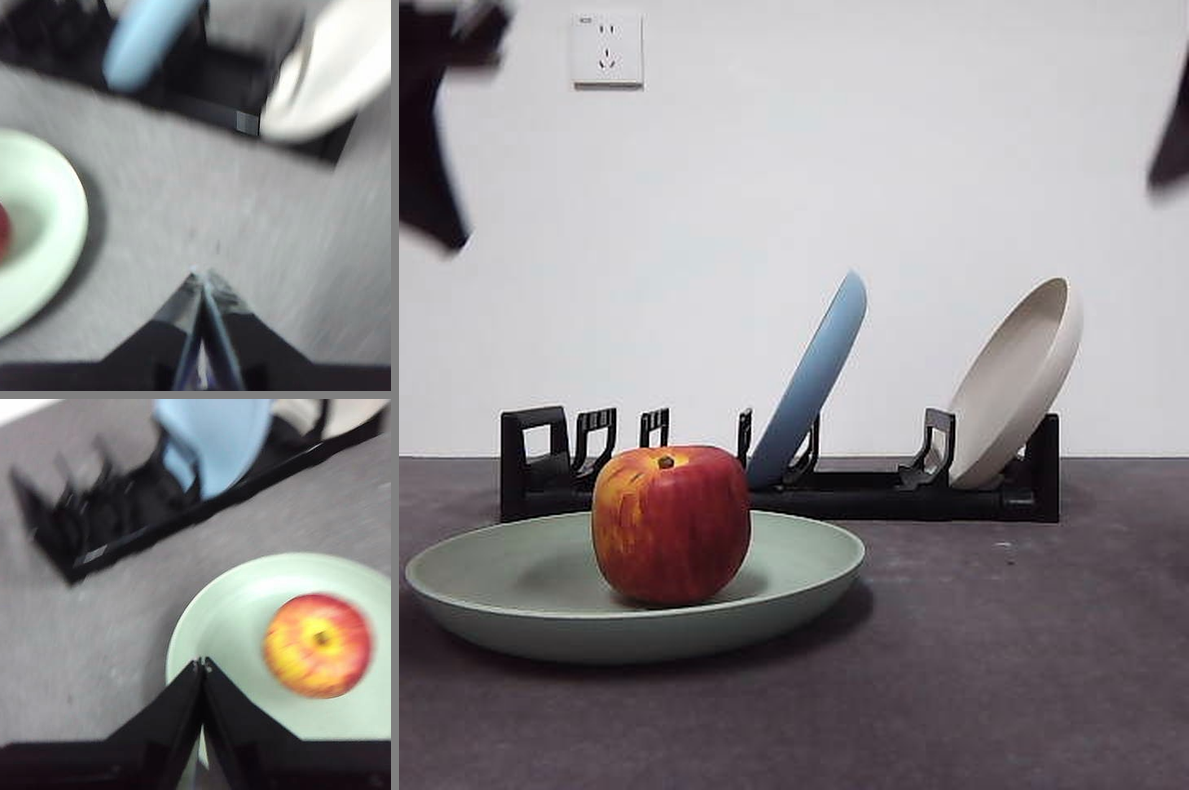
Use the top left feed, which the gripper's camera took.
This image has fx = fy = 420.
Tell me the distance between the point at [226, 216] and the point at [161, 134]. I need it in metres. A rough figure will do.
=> 0.11
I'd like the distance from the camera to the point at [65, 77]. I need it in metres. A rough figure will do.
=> 0.44
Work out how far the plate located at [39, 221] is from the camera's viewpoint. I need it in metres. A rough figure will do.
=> 0.36
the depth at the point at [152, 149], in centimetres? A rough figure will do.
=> 40
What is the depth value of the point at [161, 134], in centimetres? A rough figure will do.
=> 41
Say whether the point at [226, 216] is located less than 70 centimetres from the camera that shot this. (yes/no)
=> Yes.
